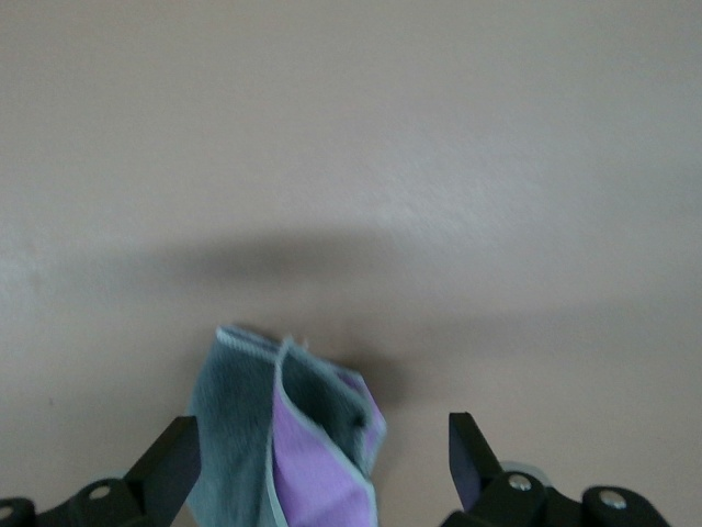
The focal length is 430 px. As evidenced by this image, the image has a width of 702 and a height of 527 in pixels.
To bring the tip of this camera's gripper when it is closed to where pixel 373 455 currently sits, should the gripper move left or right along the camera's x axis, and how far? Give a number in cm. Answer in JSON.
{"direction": "right", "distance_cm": 2.3}

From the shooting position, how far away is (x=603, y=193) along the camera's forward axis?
25.3 cm

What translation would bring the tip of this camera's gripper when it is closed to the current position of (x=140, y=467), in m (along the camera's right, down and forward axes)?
(-0.048, -0.004, -0.048)

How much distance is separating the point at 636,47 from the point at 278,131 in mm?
217

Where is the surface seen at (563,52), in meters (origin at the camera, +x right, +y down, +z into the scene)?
(0.124, -0.126, 0.248)

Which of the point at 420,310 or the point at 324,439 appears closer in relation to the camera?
the point at 324,439

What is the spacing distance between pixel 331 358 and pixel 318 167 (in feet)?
0.384

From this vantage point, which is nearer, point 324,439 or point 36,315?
point 324,439

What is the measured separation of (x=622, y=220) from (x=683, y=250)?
0.042m

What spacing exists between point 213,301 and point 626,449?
10.82 inches

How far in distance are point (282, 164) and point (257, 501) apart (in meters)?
0.207

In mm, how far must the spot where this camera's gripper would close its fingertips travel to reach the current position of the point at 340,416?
92

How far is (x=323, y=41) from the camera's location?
0.250 metres

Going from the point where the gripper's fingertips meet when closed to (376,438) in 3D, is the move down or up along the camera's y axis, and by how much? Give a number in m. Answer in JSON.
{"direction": "down", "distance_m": 0.048}

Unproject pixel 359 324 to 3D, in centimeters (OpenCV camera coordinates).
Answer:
(0.3, 3.6, 26.1)

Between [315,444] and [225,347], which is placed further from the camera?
[225,347]

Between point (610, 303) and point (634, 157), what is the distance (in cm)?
8.9

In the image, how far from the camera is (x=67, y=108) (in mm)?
254

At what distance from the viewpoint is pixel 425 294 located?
0.850 ft

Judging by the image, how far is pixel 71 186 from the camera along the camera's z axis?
0.257 m

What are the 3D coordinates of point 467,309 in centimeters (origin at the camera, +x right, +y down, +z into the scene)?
(7.0, 2.7, 25.9)

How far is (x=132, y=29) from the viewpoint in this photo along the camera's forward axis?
25.1 centimetres

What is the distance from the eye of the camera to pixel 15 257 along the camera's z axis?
0.855ft

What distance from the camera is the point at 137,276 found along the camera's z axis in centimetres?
26.1

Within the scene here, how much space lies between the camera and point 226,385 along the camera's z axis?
26.1 cm
